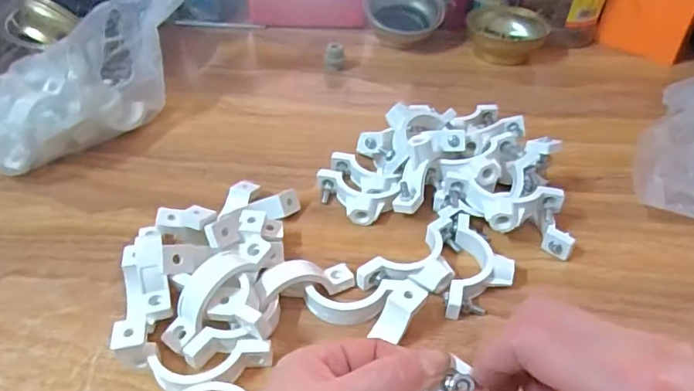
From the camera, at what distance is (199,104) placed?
554 millimetres

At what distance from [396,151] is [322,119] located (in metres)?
0.123

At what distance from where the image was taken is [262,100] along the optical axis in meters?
0.565

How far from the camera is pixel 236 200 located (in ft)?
1.398

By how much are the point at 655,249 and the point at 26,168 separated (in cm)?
51.8

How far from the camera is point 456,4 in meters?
0.667

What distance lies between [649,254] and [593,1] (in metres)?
0.374

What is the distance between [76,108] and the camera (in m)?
0.462

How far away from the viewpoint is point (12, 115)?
1.457 ft

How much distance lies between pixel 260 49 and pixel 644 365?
577mm

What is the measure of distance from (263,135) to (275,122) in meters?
0.024

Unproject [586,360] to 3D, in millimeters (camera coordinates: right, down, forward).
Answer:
(79, 54, 173)

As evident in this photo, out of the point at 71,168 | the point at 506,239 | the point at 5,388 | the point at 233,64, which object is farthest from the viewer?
the point at 233,64

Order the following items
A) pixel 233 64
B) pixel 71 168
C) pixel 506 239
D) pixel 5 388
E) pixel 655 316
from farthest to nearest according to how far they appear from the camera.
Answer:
pixel 233 64 > pixel 71 168 > pixel 506 239 > pixel 655 316 > pixel 5 388

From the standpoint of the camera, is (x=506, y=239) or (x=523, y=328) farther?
(x=506, y=239)

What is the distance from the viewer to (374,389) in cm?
20.4

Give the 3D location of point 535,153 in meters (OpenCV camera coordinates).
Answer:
(0.146, -0.032, 0.406)

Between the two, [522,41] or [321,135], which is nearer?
[321,135]

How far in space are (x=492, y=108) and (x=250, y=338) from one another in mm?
340

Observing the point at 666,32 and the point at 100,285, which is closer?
the point at 100,285

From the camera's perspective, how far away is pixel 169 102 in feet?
1.815

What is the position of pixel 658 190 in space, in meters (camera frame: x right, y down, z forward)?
(0.240, -0.004, 0.406)

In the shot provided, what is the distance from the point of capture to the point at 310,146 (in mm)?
510
